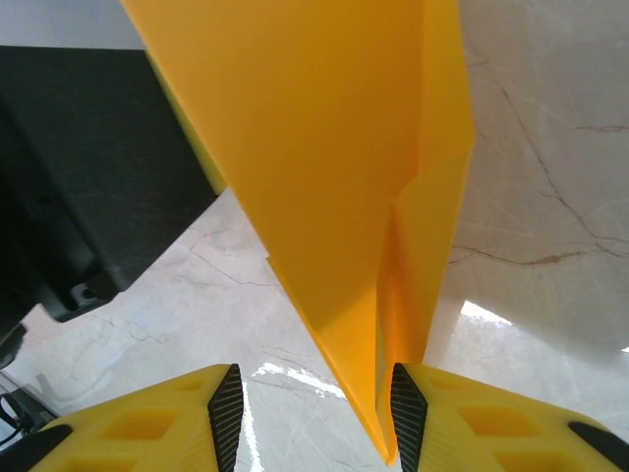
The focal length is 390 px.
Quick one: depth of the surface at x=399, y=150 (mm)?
95 millimeters
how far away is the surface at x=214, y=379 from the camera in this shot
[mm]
80 millimeters
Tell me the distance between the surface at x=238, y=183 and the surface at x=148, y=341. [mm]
179 millimeters
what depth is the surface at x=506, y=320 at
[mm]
104 millimeters
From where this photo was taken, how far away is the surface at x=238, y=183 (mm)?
82 millimeters
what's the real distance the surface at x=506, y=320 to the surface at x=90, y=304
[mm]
112 millimeters
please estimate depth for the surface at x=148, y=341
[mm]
226 millimeters
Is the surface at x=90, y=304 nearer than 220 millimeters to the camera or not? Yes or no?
Yes
